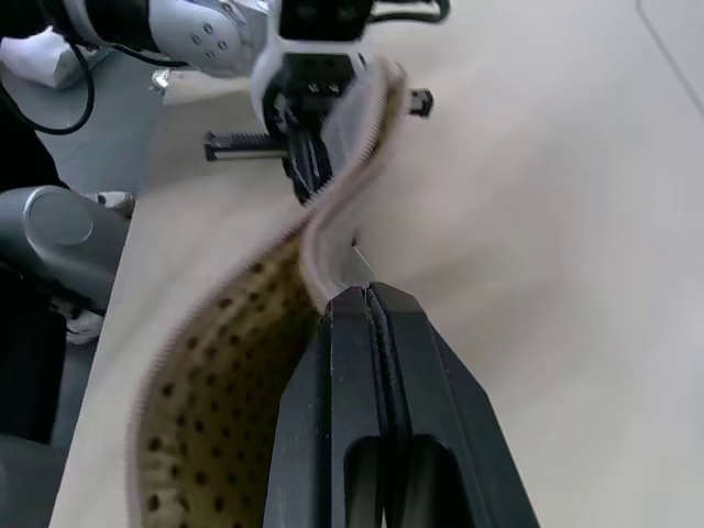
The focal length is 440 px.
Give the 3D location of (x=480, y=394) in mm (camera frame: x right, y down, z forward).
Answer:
(20, 20, 65)

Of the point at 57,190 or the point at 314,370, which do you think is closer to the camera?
the point at 314,370

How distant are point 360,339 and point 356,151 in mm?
80

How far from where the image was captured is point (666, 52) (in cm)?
34.8

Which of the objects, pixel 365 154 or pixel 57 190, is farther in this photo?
pixel 57 190

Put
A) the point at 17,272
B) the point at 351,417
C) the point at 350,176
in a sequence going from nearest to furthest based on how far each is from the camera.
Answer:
the point at 351,417, the point at 350,176, the point at 17,272

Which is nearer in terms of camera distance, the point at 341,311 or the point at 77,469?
the point at 341,311

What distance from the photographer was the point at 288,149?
0.224 metres

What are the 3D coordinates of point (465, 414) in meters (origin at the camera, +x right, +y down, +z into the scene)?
(0.017, 0.021, 0.061)

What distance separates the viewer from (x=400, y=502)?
62 mm

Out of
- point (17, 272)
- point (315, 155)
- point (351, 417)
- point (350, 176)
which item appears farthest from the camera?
point (17, 272)

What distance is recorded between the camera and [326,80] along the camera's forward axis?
217mm

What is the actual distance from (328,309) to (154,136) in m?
0.285

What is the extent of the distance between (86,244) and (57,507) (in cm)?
31.1

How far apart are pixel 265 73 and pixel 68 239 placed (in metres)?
0.314

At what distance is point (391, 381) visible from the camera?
65 millimetres

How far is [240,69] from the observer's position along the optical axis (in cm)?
29.7

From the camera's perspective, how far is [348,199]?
0.128 meters

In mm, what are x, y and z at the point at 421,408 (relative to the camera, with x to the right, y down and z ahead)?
(11, 20, 60)

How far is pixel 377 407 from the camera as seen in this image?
0.062 meters

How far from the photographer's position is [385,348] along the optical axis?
0.227ft

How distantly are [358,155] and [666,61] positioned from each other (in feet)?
1.156
